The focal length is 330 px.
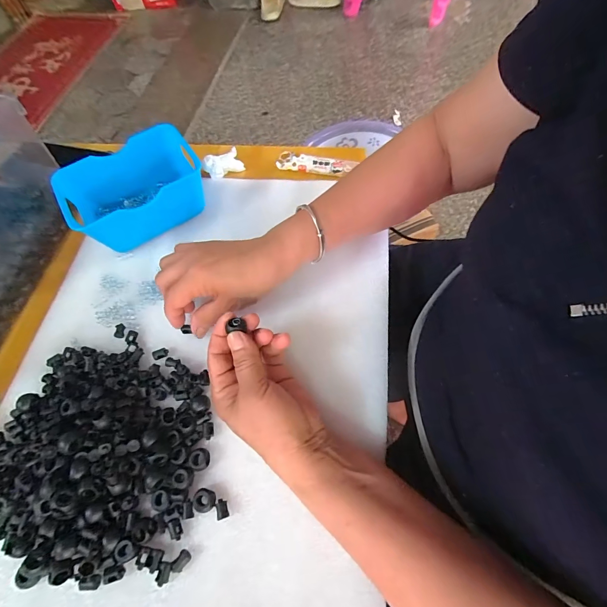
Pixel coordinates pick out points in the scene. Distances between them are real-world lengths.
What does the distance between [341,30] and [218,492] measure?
189.1 centimetres

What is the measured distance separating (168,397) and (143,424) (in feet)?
0.10

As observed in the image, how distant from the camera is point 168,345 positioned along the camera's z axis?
0.35 meters

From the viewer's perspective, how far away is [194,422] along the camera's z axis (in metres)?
0.30

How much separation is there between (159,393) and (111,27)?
1.90 m

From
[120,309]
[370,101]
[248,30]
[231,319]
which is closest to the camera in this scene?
[231,319]

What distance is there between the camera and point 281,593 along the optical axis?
25.0 centimetres

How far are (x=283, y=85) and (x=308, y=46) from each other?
331 millimetres

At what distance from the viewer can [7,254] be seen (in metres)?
0.38

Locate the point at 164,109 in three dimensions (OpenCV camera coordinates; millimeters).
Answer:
(-574, -799, 1379)

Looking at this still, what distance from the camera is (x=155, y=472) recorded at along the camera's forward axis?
0.28m

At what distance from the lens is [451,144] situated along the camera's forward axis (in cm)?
31.3

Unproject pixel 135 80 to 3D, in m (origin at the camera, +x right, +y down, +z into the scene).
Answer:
(-0.697, -0.921, 1.387)

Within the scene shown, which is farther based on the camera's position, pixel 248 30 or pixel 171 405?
pixel 248 30

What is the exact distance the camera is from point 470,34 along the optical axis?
1466 millimetres

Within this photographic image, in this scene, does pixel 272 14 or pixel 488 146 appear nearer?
pixel 488 146

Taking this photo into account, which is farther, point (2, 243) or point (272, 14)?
point (272, 14)

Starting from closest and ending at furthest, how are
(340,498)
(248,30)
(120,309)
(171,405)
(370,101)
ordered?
1. (340,498)
2. (171,405)
3. (120,309)
4. (370,101)
5. (248,30)

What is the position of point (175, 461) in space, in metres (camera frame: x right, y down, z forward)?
(-0.110, 0.136, 0.288)

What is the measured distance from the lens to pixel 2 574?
0.27 metres

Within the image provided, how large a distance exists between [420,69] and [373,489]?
1.62 m

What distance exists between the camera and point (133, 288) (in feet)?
1.25

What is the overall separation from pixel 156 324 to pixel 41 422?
12.9 cm
